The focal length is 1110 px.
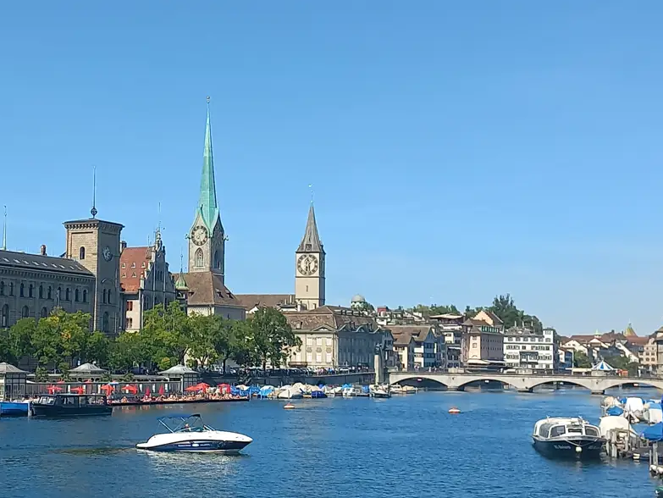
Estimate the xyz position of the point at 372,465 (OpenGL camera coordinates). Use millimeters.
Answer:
(2760, -14740, -75248)

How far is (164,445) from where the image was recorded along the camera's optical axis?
78026 mm

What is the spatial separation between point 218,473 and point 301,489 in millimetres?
8274

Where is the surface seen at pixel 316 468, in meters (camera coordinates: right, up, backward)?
(-1.00, -14.34, -71.97)

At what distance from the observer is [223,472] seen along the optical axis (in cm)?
6833

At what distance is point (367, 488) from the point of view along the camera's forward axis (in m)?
63.0

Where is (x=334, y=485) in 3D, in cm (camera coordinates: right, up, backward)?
(14, -1359, -6338)

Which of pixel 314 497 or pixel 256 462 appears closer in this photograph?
pixel 314 497

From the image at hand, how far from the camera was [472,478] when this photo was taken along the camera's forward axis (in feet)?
224

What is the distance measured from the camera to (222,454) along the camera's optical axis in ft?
256

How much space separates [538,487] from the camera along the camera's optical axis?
6413 cm

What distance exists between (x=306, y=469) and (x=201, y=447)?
10458mm

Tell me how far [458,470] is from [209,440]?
59.5 feet

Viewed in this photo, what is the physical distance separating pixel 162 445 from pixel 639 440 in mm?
34272

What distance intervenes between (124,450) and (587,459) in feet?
107

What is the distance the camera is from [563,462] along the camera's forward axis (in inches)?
3034

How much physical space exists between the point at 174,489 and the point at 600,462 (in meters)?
32.5

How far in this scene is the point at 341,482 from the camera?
6514 centimetres

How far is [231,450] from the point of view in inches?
3123
